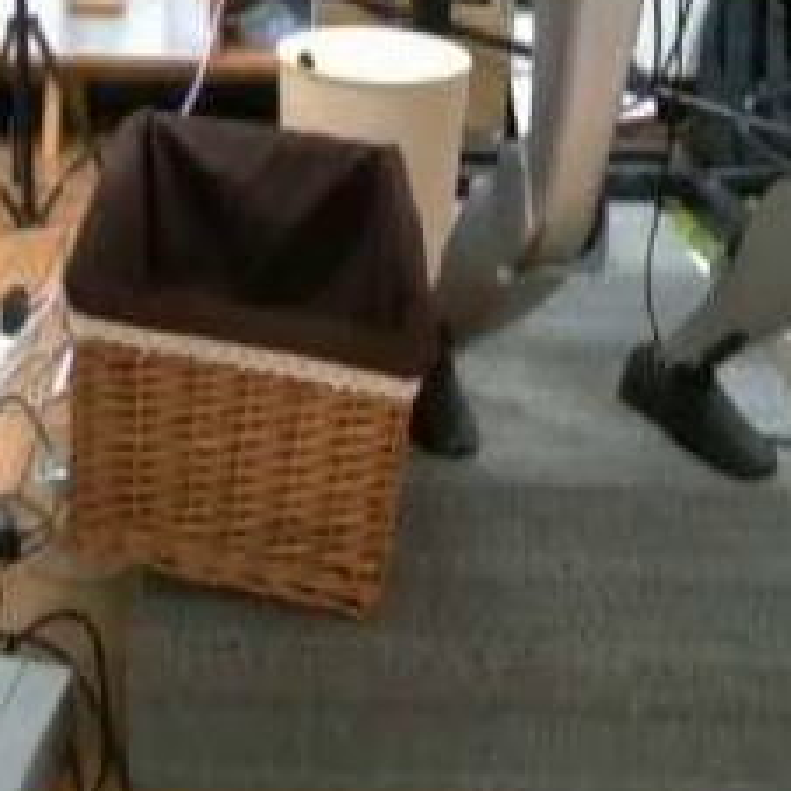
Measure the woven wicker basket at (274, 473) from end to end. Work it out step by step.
True size ~ 28.5 cm
Edge pixels: (76, 433), (398, 499)
Size in pixels = sqrt((398 - 76)**2 + (499 - 433)**2) = 329 px
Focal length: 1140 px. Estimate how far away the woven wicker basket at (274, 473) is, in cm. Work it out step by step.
Depth = focal length * true size / size in pixels = 1140 * 28.5 / 329 = 98.8 cm
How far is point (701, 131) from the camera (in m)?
2.052
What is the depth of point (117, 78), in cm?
243.4
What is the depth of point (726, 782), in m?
0.991
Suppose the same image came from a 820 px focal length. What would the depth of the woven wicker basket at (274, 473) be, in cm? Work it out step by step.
Depth = focal length * true size / size in pixels = 820 * 28.5 / 329 = 71.0 cm
